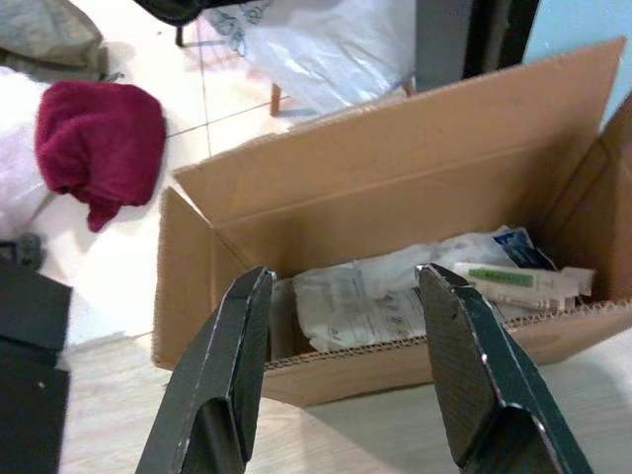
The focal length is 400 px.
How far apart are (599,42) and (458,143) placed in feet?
0.448

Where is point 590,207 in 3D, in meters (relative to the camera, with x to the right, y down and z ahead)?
(0.301, -0.029, 0.440)

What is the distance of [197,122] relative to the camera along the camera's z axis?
1.041 metres

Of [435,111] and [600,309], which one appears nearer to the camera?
[600,309]

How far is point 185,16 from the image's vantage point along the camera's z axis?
0.536 meters

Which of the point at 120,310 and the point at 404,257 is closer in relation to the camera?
the point at 404,257

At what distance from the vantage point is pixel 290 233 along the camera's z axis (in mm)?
492

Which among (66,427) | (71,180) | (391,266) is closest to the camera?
(391,266)

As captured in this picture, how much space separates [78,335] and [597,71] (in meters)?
0.935

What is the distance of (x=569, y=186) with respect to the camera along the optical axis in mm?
470

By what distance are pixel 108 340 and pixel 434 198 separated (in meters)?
0.689

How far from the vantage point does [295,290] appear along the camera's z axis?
0.563m

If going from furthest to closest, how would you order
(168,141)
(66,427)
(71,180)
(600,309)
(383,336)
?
1. (168,141)
2. (71,180)
3. (66,427)
4. (383,336)
5. (600,309)

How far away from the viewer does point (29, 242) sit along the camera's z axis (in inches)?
35.88

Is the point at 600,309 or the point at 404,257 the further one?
the point at 404,257

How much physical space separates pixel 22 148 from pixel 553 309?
104.8 cm

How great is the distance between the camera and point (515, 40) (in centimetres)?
33.8

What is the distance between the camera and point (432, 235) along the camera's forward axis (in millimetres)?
555

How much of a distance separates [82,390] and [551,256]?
83.7cm

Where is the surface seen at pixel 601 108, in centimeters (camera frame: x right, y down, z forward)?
(27.3, -12.1, 38.2)

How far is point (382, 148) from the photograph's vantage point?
390 millimetres

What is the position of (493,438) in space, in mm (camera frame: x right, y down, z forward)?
(31, 36, 69)

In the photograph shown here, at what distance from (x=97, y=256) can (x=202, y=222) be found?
1.978 feet
